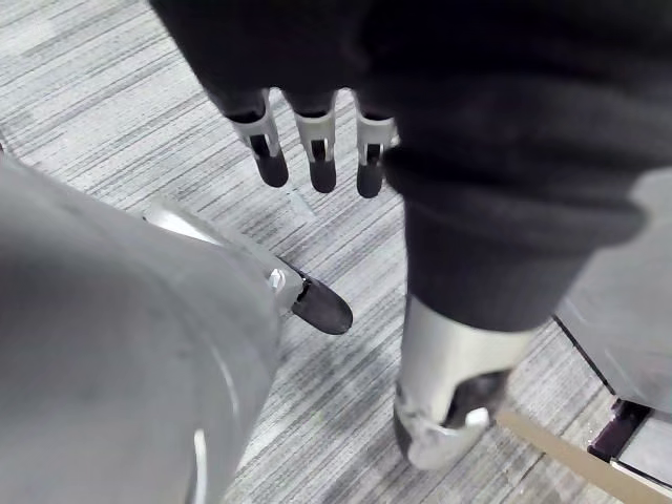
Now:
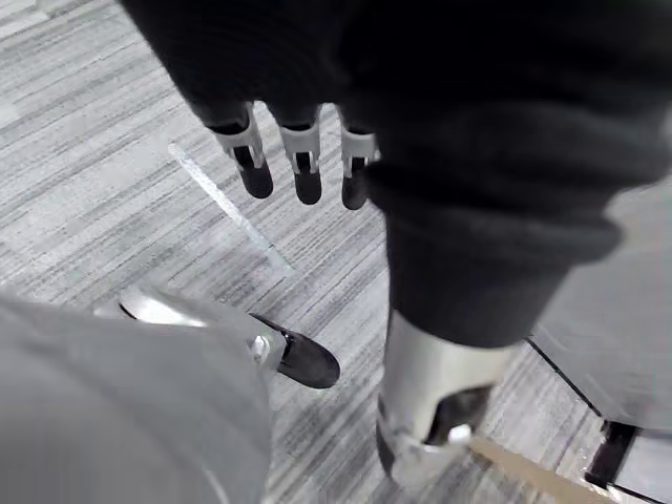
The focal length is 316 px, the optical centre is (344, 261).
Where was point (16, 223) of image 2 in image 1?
[51, 143]
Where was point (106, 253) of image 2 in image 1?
[136, 181]
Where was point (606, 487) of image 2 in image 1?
[609, 462]
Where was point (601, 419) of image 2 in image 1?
[614, 397]
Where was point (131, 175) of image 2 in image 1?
[161, 104]
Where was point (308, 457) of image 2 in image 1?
[317, 393]
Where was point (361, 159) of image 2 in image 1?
moved
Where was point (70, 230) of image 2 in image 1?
[102, 155]
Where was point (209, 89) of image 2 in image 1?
on the gripper
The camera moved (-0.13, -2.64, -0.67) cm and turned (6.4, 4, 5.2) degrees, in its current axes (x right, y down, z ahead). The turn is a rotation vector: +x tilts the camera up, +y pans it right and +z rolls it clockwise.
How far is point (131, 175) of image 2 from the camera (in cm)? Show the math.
Match in image 1: (161, 104)
Lens distortion: small
With the camera's turn undone = (161, 104) rotated by (-6.4, -4, -5.2) degrees = (127, 158)
Shift in y = 158 - 175 = -17 px
Pixels from centre = 158 - 261 = -103 px
Depth = (focal length * move down - pixels from centre * move ahead) / shift = (316 * (-2.64) - (-103) * (-0.67)) / (-17) = (-834.24 - 69.01) / (-17) = -903.25 / (-17) = 53.1 cm
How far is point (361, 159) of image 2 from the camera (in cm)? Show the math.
Match in image 1: it moved, so can't triangulate
Estimated depth ~ 15.5 cm
